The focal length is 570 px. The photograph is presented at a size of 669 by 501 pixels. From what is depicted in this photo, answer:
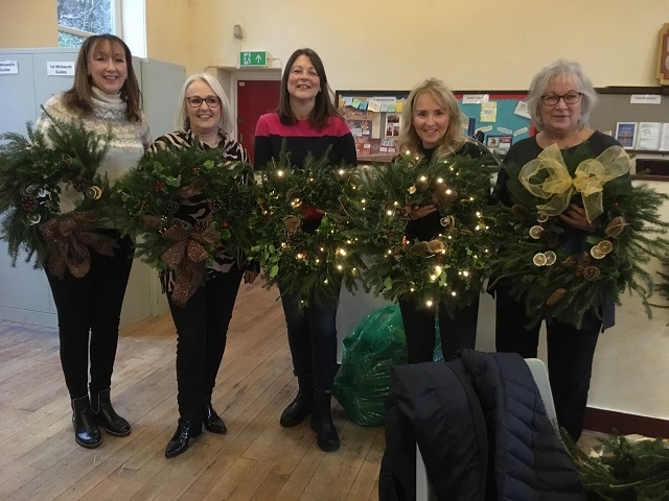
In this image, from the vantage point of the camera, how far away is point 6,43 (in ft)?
12.8

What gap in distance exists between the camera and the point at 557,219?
5.93ft

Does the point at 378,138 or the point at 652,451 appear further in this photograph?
the point at 378,138

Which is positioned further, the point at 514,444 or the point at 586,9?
the point at 586,9

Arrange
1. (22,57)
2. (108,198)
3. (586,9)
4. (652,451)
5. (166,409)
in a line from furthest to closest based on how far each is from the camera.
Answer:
1. (586,9)
2. (22,57)
3. (166,409)
4. (108,198)
5. (652,451)

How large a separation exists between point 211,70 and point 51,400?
4.15 metres

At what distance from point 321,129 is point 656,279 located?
1431 mm

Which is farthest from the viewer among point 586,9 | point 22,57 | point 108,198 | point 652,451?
point 586,9

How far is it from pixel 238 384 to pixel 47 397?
0.91m

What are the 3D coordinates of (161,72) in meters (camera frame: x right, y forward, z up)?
(-1.18, 3.91, 1.22)

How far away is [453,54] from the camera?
512cm

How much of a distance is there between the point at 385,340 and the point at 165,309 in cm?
215

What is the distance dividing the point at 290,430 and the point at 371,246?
1.04 metres

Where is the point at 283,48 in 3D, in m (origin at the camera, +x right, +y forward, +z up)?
(-0.50, 5.66, 2.00)

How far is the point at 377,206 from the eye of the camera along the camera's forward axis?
1870 millimetres

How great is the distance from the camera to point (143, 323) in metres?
3.88

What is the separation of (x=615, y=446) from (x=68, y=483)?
1865mm

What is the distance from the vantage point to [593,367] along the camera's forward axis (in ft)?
8.07

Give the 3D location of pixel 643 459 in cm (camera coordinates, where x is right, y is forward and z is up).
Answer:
(54, 100, -37)

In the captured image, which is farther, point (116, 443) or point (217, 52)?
point (217, 52)

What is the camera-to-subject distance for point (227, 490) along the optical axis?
206 centimetres

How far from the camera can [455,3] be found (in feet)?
16.6

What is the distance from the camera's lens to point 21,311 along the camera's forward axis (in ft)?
12.5
